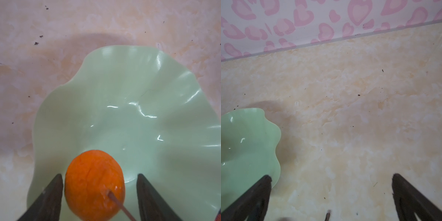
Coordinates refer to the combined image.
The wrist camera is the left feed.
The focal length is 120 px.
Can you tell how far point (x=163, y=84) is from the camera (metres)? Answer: About 0.170 metres.
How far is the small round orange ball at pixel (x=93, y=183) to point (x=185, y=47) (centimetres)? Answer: Straight line: 28.4 centimetres.
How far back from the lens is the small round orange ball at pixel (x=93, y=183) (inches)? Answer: It's about 3.2 inches away.
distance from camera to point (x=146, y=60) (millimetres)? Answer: Close to 150 millimetres.
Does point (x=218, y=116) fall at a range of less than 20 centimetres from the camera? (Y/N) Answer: N
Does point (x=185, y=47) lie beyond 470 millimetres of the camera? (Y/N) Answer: N
